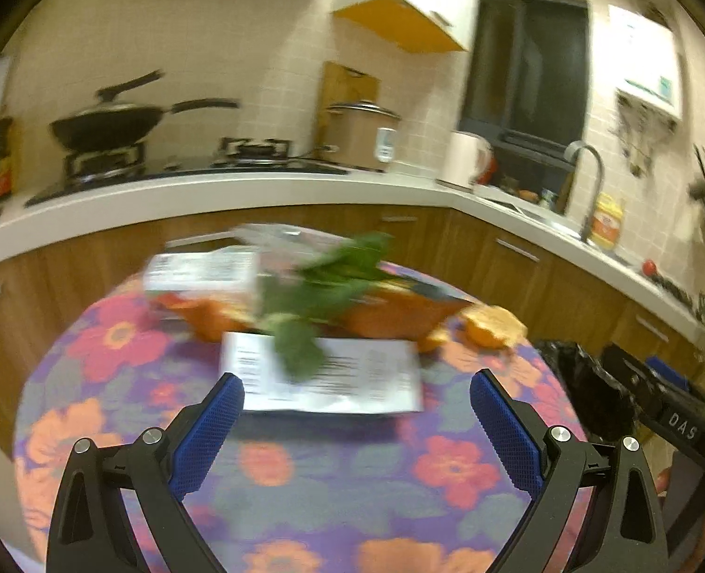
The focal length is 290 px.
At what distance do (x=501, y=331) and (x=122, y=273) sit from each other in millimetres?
540

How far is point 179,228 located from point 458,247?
32.40 inches

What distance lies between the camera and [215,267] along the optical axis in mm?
268

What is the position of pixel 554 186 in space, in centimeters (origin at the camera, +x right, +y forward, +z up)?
(96.0, 106.8, 48.8)

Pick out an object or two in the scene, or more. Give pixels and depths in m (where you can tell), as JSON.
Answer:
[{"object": "white printed carton", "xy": [325, 379], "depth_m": 0.198}, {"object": "orange wrapper", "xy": [391, 316]}]

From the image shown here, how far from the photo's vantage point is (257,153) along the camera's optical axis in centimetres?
69.6

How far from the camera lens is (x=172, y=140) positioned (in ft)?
2.36

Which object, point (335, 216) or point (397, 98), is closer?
point (335, 216)

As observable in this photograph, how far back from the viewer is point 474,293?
2.983 ft

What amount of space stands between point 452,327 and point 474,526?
0.825 ft

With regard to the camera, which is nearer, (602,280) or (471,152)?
(602,280)

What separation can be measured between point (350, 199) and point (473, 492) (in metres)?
0.56

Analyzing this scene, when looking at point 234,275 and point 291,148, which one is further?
point 291,148

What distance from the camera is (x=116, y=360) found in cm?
21.3

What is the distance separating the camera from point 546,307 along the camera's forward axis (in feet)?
2.38

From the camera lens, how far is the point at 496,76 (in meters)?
1.15

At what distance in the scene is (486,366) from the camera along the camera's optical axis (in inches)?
11.45

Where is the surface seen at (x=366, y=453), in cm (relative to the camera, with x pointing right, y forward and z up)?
(1.0, 18.8, -12.3)
